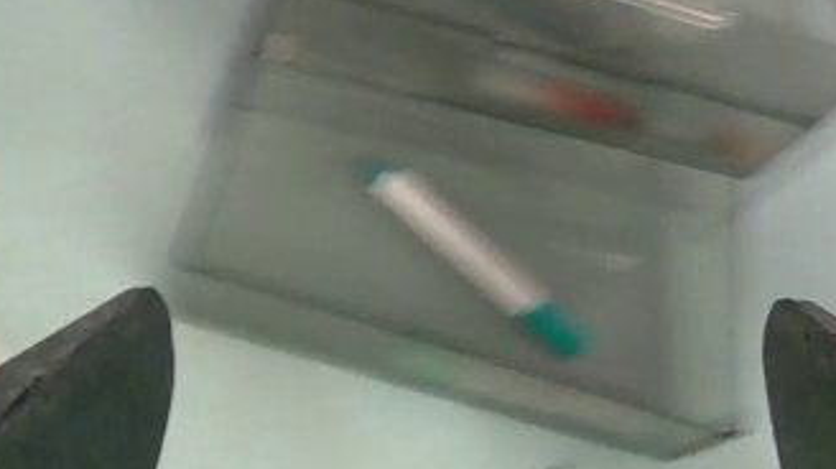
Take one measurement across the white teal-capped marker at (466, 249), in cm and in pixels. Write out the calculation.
Physical size ≈ 12.8 cm
Endpoints: (371, 164), (582, 352)
Size in pixels = √((582 − 371)² + (352 − 164)²) = 283 px
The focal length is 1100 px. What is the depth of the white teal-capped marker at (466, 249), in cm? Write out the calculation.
Depth = focal length × physical size / size in pixels = 1100 × 12.8 / 283 = 49.8 cm
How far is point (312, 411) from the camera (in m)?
0.438
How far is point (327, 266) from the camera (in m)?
0.469
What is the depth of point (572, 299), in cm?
51.2
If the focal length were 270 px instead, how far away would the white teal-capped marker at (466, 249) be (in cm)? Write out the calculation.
Depth = focal length × physical size / size in pixels = 270 × 12.8 / 283 = 12.2 cm
